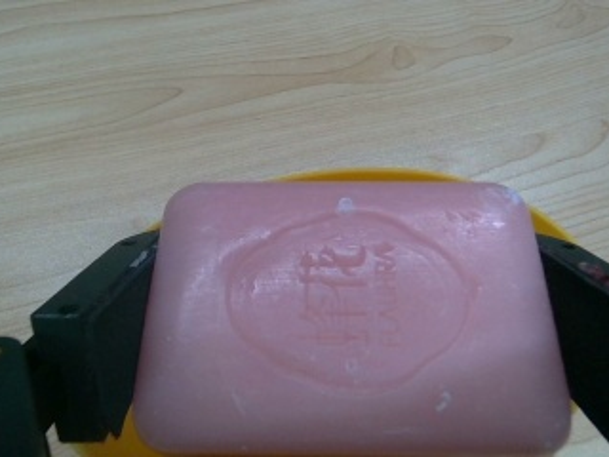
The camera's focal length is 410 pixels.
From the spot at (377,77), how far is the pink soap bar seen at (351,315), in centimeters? roughly 15.2 centimeters
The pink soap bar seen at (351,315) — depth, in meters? roughly 0.072 meters
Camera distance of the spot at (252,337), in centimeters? roughly 7.1 centimeters
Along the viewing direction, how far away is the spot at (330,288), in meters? roughly 0.073 meters
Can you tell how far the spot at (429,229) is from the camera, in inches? roughly 3.1 inches
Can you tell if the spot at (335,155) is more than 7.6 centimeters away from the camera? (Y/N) Y
